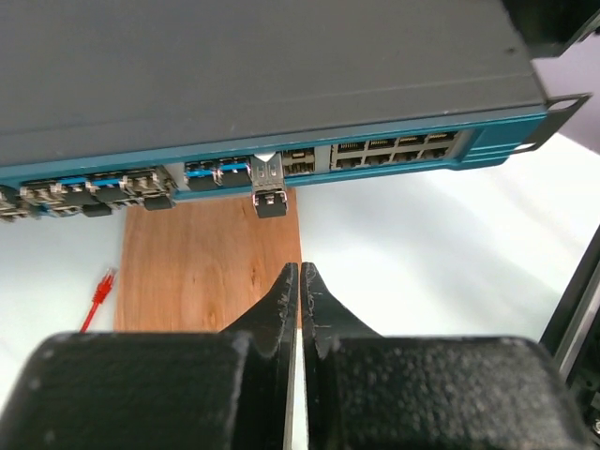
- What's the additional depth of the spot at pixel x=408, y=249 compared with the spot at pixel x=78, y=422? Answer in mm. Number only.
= 432
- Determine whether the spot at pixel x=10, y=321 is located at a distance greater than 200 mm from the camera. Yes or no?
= yes
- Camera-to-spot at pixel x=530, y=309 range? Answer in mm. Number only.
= 436
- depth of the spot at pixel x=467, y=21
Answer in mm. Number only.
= 171
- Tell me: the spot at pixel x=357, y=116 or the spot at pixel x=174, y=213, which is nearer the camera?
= spot at pixel x=357, y=116
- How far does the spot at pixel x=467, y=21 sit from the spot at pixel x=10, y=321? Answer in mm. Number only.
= 537
